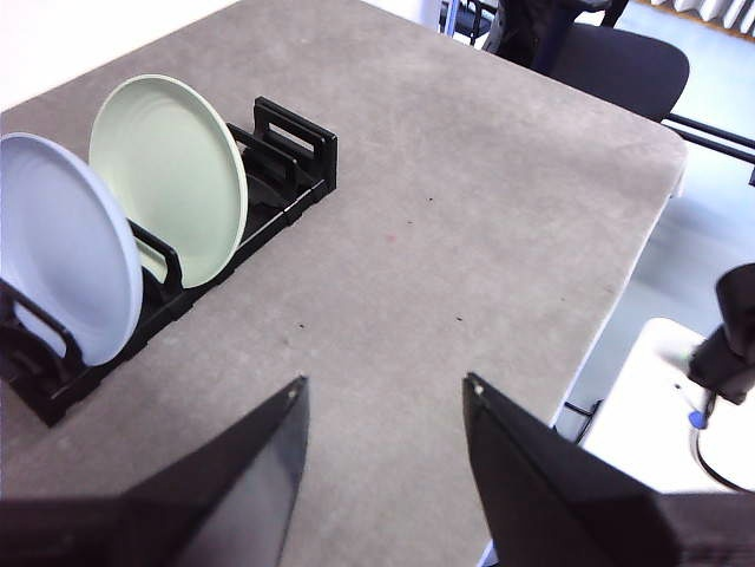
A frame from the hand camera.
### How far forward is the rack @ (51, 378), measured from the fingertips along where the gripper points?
29 cm.

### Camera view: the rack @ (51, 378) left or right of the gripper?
Left.

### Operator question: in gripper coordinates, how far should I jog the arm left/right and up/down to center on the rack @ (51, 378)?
29 cm to the left and 17 cm down.

